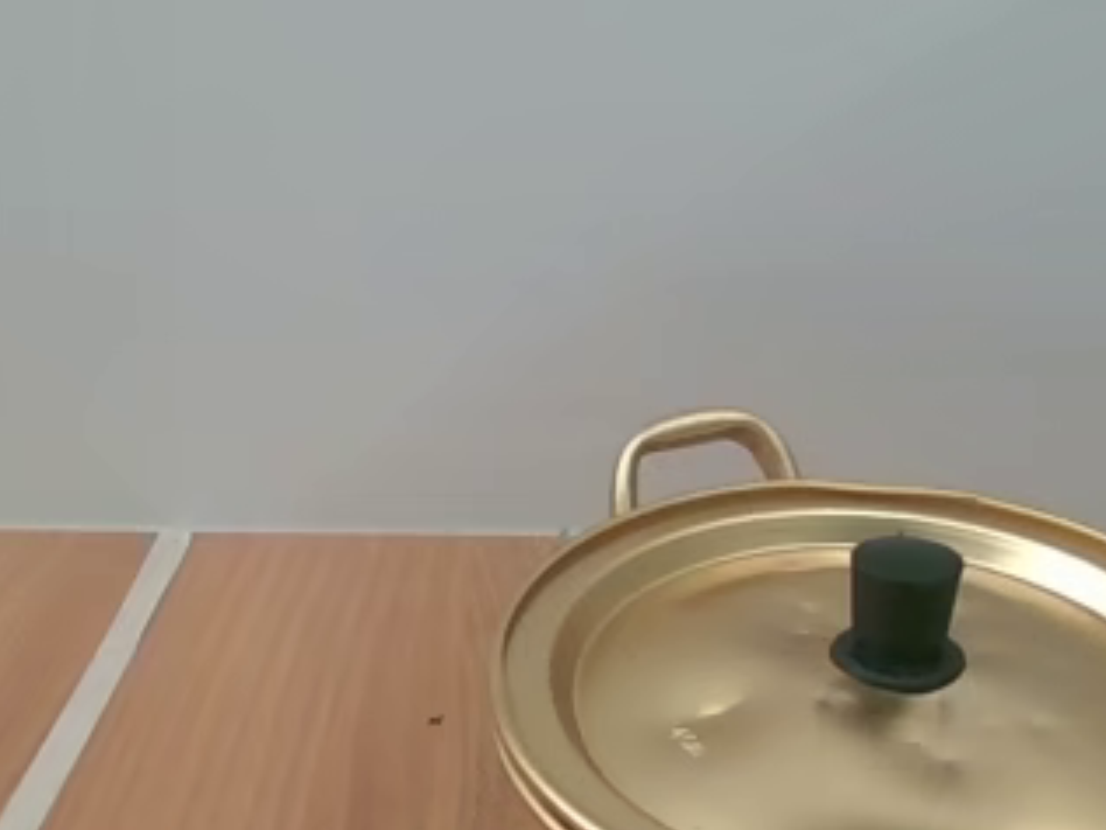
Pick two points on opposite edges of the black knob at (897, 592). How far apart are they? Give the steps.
Physical size ≈ 3.3 cm
Edge pixels: (897, 534), (897, 695)
Apparent size = 695 - 534 = 161 px
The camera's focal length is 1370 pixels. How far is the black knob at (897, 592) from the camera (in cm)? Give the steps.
Depth = focal length * physical size / apparent size = 1370 * 3.3 / 161 = 28.1 cm
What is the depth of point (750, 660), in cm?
28.8
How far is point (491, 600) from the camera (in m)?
0.456
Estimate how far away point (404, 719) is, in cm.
39.6
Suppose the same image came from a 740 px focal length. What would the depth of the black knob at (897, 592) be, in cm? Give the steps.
Depth = focal length * physical size / apparent size = 740 * 3.3 / 161 = 15.2 cm
